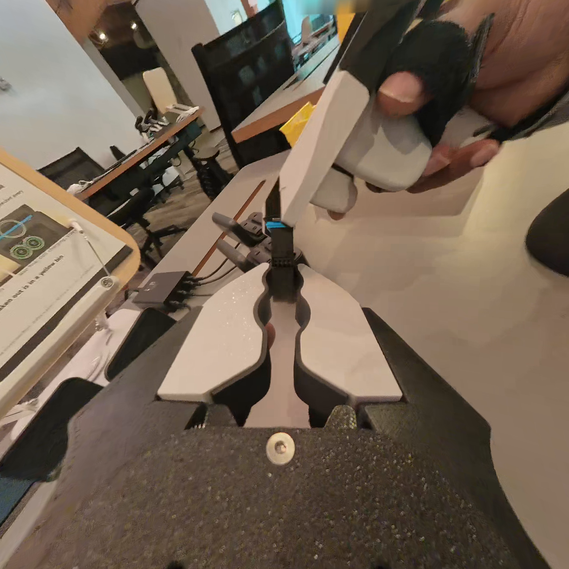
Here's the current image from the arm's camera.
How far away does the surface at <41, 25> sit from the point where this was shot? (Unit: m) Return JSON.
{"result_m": 3.302}
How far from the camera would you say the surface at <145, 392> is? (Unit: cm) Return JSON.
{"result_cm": 6.3}
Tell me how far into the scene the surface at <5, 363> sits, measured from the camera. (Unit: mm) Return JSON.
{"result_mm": 236}
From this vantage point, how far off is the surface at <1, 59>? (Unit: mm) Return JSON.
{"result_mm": 3029}
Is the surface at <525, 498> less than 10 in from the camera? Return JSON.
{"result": true}
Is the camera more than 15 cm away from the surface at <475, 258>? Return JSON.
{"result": true}
